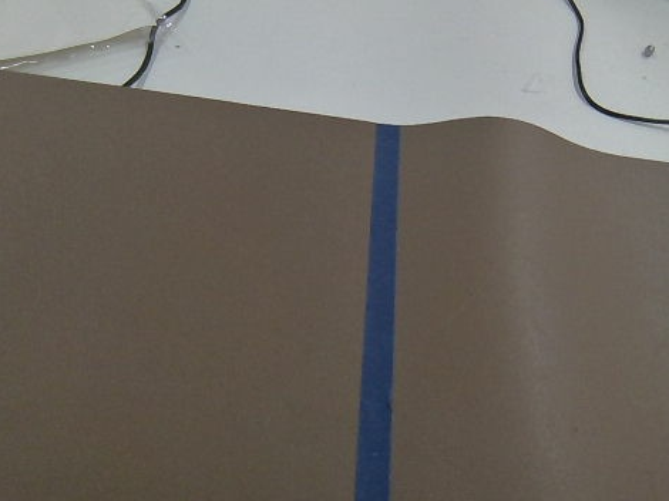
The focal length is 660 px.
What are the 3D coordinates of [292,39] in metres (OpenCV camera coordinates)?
(-0.030, -0.153, 0.489)

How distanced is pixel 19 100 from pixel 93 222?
73mm

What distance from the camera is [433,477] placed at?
0.633ft

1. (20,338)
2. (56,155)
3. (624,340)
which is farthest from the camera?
(56,155)

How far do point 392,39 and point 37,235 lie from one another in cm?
34.3

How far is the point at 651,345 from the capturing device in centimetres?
23.0

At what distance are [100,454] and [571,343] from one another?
0.156 m

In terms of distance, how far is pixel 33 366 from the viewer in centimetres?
20.3

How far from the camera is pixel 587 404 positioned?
0.212 meters

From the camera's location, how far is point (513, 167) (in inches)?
10.79

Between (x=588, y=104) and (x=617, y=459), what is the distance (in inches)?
13.53

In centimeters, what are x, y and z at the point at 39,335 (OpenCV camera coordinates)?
(-9.2, 2.7, 21.0)

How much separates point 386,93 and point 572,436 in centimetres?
31.2

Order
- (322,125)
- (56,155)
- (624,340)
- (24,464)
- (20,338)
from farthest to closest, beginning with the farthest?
(322,125) → (56,155) → (624,340) → (20,338) → (24,464)

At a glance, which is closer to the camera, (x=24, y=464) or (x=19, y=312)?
(x=24, y=464)

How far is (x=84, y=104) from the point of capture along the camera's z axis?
275 millimetres

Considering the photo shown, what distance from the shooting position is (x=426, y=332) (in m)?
0.224

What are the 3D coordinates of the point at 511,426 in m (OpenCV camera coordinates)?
(0.056, 0.056, 0.205)

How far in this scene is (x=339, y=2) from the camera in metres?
0.525

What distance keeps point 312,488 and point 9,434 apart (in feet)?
0.286

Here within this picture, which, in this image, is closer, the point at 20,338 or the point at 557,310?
the point at 20,338

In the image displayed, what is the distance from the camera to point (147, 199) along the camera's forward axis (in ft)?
0.813

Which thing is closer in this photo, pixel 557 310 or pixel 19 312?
pixel 19 312
